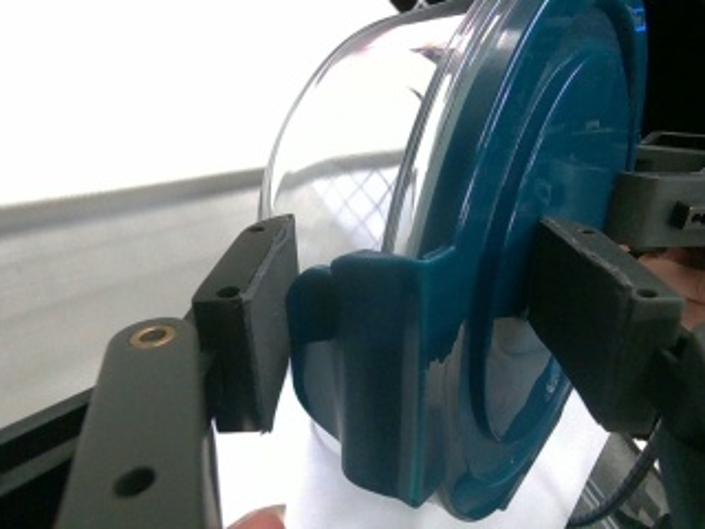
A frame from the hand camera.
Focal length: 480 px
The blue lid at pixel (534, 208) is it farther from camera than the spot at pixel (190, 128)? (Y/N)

N

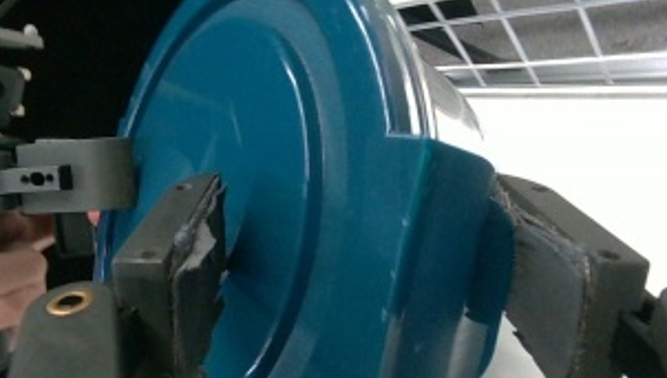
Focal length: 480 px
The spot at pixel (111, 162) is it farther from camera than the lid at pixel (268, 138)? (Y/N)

Y

